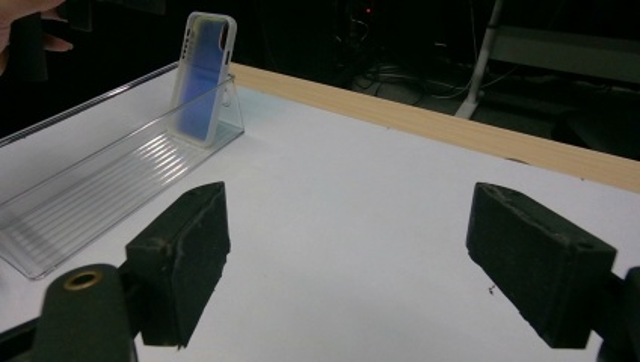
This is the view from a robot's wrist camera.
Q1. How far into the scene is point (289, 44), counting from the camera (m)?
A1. about 1.61 m

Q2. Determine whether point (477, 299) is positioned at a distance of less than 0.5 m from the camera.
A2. yes

